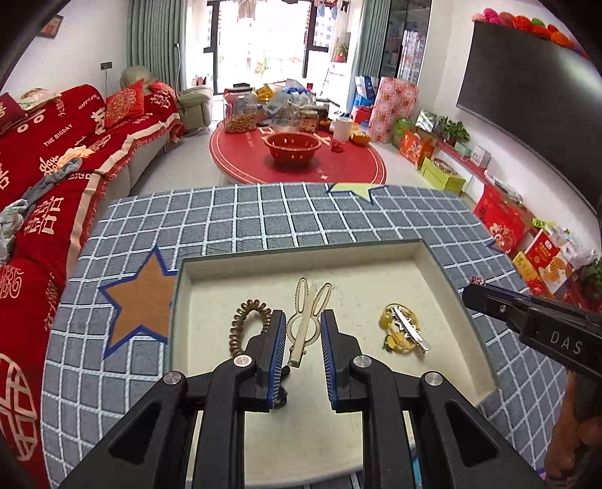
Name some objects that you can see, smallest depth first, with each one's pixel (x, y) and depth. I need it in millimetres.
white rectangular tray: [303, 441], 144 mm
brown spiral hair tie: [236, 349], 183 mm
red round table: [245, 158], 726 mm
red plastic basket: [286, 148], 743 mm
white cup: [343, 126], 872 mm
red gift box: [415, 149], 1867 mm

